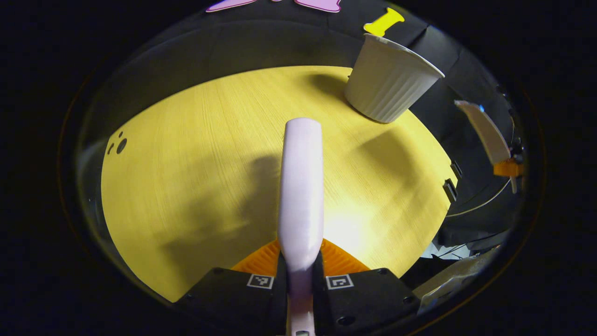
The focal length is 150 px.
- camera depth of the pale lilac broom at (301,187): 4.3 inches
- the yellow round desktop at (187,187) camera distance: 6.7 inches
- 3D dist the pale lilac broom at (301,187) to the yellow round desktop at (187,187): 6.9 inches
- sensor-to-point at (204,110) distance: 8.8 inches
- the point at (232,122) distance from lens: 8.9 inches
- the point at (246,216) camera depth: 6.8 inches
